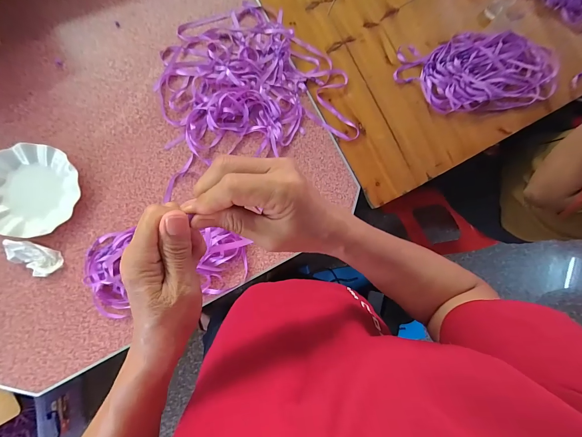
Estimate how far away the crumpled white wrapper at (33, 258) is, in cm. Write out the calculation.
Opposite edges: (2, 244), (63, 264)
Actual size ≈ 12.9 cm
Apparent size = sqrt((63 - 2)^2 + (264 - 244)^2) = 64 px
Focal length ≈ 280 px
Depth = focal length * actual size / apparent size = 280 * 12.9 / 64 = 56.4 cm
